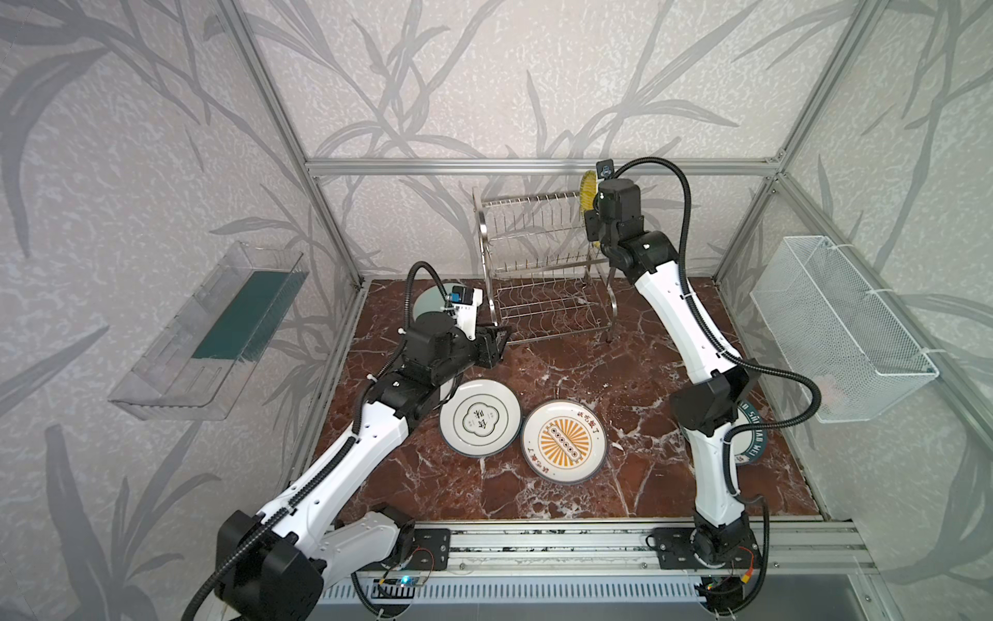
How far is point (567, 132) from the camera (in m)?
0.926
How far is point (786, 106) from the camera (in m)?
0.881
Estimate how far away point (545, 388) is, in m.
0.985
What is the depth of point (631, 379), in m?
1.008
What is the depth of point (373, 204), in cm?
106.9
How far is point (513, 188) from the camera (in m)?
1.041
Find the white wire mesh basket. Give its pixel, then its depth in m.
(831, 356), 0.807 m
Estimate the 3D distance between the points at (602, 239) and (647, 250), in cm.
8.9
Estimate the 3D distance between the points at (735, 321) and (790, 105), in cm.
59.2
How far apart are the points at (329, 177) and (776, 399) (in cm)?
132.8
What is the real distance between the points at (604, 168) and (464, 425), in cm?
64.7
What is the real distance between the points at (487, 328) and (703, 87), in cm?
73.0
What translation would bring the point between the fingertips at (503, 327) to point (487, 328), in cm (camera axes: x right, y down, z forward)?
-2.4, -0.2, -8.1
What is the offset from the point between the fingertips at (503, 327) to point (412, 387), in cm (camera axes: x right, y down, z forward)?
-12.2, 7.8, -20.0
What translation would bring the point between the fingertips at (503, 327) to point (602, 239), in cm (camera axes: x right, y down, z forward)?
17.6, -15.6, -10.0
